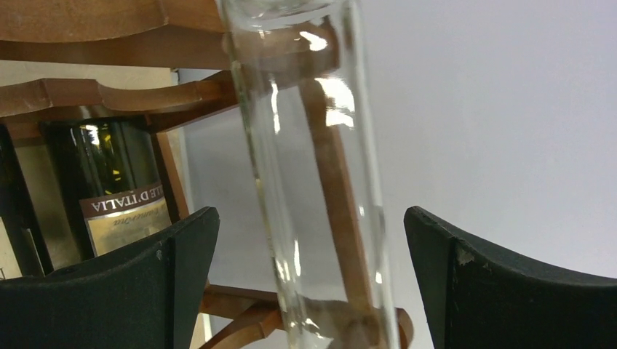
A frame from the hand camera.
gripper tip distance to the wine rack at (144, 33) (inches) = 4
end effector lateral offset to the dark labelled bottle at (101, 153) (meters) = 0.17 to the left
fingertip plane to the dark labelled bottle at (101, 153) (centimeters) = 9
